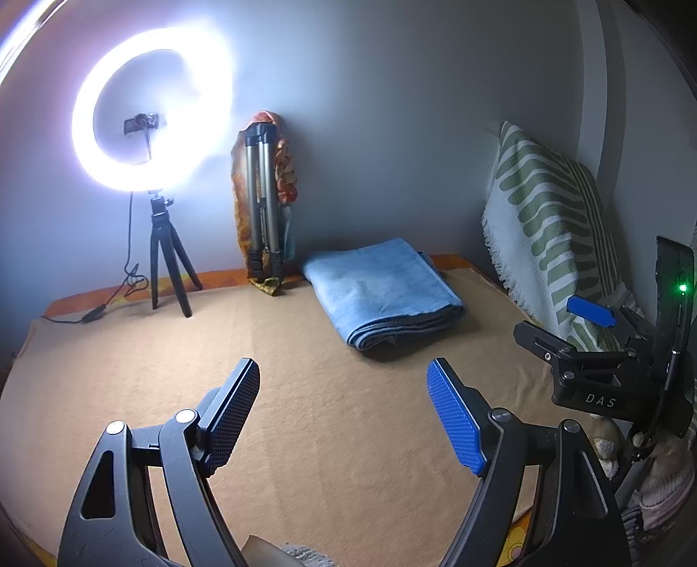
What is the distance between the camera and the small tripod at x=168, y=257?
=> 34.2 cm
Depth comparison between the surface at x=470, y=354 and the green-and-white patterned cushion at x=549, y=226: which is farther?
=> The green-and-white patterned cushion at x=549, y=226
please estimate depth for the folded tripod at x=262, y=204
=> 41.2 cm
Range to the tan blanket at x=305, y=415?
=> 26.6 cm
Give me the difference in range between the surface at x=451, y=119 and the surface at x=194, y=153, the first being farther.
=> 10.6 cm
